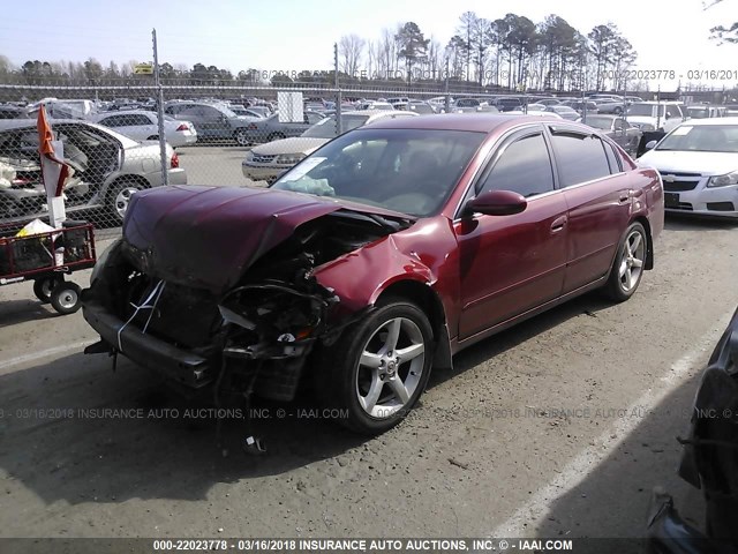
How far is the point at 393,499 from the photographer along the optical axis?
2.96 metres

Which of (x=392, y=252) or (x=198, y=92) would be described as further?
(x=198, y=92)

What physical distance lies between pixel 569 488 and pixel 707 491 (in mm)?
1085

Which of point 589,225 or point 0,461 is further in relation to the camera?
point 589,225

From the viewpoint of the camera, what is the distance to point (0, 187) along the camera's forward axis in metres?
7.50

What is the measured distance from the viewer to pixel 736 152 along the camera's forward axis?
10.3 meters

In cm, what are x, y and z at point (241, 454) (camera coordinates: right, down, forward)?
(-68, 94, 332)

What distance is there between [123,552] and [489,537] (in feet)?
5.10

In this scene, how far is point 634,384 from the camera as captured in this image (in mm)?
4156

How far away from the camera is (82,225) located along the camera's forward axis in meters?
5.46

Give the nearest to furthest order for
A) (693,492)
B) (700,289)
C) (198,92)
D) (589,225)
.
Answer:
(693,492) < (589,225) < (700,289) < (198,92)

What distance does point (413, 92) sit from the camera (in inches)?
468

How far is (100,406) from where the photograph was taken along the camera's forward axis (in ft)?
12.4

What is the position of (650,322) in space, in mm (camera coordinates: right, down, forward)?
(2401, 388, 5324)

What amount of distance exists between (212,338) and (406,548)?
4.53 ft

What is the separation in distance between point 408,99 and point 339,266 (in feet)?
105

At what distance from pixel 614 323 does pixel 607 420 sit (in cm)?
175

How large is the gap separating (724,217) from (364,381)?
8.40m

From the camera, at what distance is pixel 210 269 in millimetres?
3236

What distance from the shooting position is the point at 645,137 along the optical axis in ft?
45.1

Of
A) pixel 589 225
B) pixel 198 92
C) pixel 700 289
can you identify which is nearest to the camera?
pixel 589 225

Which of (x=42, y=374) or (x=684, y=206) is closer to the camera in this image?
(x=42, y=374)

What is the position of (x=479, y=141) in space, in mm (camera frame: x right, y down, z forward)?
(760, -935, 4312)
